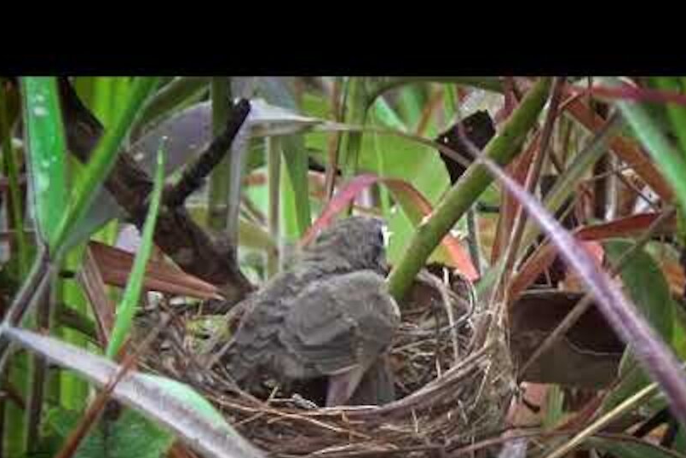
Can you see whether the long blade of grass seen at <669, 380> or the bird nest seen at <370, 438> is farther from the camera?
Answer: bird nest
